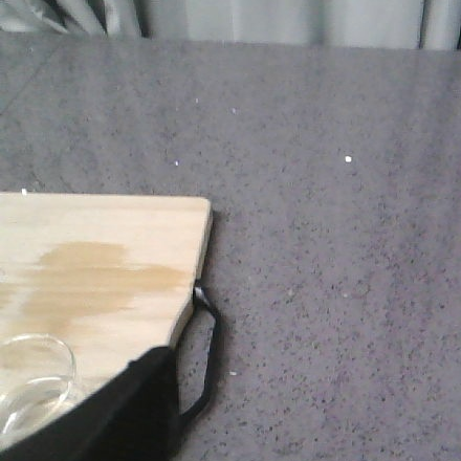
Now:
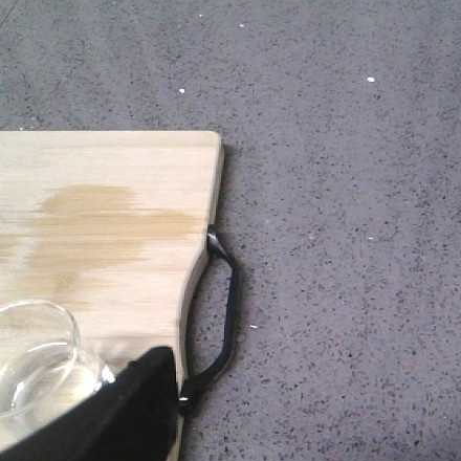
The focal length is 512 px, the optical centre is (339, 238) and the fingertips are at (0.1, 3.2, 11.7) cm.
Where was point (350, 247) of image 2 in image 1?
[326, 303]
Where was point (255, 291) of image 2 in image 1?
[235, 341]
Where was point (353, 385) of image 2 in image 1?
[326, 428]
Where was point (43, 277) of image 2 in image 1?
[36, 322]
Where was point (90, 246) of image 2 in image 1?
[83, 296]
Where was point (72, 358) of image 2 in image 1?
[63, 394]
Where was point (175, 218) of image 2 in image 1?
[164, 273]
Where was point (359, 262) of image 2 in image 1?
[334, 316]
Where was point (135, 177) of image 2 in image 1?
[129, 236]
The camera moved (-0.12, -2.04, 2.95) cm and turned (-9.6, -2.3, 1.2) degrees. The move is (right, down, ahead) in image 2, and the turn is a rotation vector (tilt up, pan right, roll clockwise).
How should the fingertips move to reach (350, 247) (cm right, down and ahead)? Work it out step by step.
In image 1: (326, 303)
Lens distortion: small
Corrected for the turn = (326, 303) rotated by (9.6, 2.3, -1.2) degrees = (347, 217)
Shift in y = 217 - 247 = -30 px
Pixels from centre = 217 - 238 = -21 px
Depth = (focal length * move down - pixels from centre * move ahead) / shift = (512 * (-2.04) - (-21) * 2.95) / (-30) = (-1044.48 - (-61.95)) / (-30) = -982.53 / (-30) = 32.8 cm
Right of the camera = (x - centre x) * depth / focal length = (350 - 339) * 32.8 / 512 = 0.7 cm
Down from the camera = (y - centre y) * depth / focal length = (247 - 238) * 32.8 / 512 = 0.6 cm
Offset = (right, down, depth) - fingertips = (0.7, 0.6, 32.8) - (0.1, 3.2, 11.7) = (0.6, -2.6, 21.1) cm
Between the fingers? no
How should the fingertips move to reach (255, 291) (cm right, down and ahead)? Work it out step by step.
In image 1: (235, 341)
Lens distortion: small
Corrected for the turn = (235, 341) rotated by (9.6, 2.3, -1.2) degrees = (259, 255)
Shift in y = 255 - 291 = -36 px
Pixels from centre = 255 - 238 = 17 px
Depth = (focal length * move down - pixels from centre * move ahead) / shift = (512 * (-2.04) - 17 * 2.95) / (-36) = (-1044.48 - 50.15) / (-36) = -1094.63 / (-36) = 30.4 cm
Right of the camera = (x - centre x) * depth / focal length = (255 - 339) * 30.4 / 512 = -5.0 cm
Down from the camera = (y - centre y) * depth / focal length = (291 - 238) * 30.4 / 512 = 3.1 cm
Offset = (right, down, depth) - fingertips = (-5.0, 3.1, 30.4) - (0.1, 3.2, 11.7) = (-5.1, -0.1, 18.7) cm
Between the fingers? no
